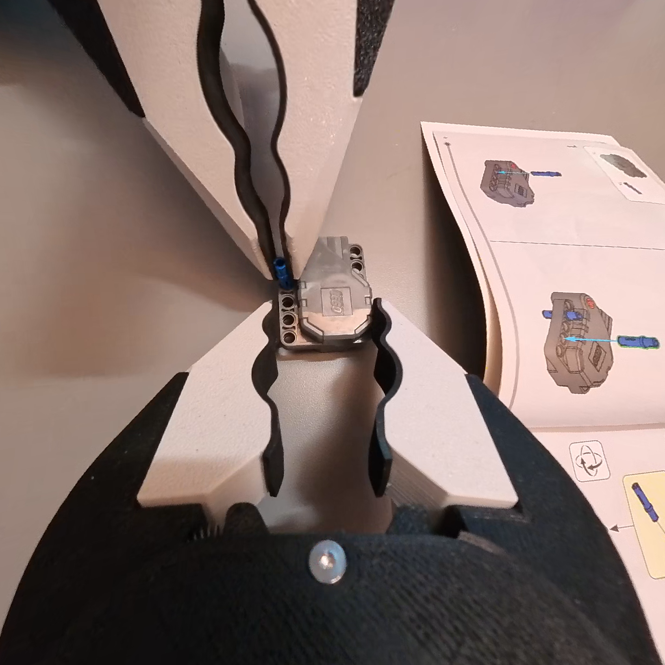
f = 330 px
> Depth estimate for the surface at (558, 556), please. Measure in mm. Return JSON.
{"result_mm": 54}
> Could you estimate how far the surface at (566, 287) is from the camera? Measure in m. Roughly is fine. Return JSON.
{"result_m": 0.13}
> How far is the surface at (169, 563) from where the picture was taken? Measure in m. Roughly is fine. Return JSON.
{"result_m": 0.05}
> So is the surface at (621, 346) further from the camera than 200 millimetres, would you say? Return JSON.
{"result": false}
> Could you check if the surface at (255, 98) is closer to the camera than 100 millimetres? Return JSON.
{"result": false}
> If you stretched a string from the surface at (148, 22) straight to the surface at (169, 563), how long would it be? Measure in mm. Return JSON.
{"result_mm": 116}
